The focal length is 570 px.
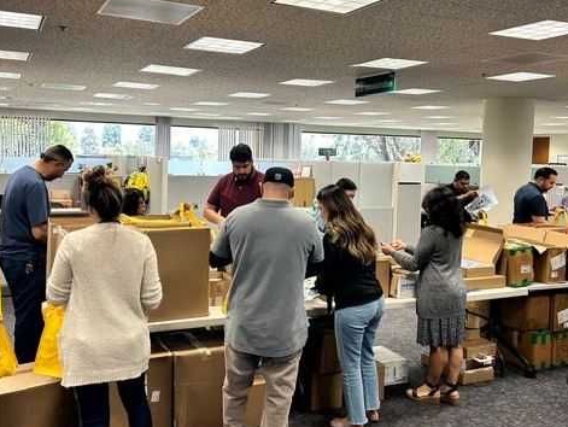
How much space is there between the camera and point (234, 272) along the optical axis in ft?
8.26

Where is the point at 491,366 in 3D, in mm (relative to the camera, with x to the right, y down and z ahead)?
(1403, 1031, 3977)

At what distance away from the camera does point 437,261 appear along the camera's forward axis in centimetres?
337

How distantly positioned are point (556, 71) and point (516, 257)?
290 centimetres

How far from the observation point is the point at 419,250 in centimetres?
340

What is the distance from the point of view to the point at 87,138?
14580 millimetres

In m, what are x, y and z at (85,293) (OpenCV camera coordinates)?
(-0.74, 0.30, 2.11)

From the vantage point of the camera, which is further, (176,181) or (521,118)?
(521,118)

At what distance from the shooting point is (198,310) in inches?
115

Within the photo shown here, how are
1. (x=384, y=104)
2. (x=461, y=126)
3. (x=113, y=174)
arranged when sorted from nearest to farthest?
(x=113, y=174)
(x=384, y=104)
(x=461, y=126)

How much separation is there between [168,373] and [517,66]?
15.2ft

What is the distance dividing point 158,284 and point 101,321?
26 cm

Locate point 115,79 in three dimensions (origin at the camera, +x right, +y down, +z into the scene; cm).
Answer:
(-223, -178, 746)

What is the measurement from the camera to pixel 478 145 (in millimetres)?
20648

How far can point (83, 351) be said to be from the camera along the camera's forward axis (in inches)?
83.0

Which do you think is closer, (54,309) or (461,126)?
(54,309)

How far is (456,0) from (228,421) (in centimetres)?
262

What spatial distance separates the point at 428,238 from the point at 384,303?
1.54 feet

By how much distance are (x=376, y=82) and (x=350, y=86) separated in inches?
42.9

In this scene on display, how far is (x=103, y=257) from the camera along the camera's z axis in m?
2.12

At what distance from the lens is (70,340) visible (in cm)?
213

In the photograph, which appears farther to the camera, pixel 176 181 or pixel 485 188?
pixel 176 181

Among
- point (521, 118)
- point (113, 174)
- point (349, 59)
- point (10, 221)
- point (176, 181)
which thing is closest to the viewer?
point (113, 174)
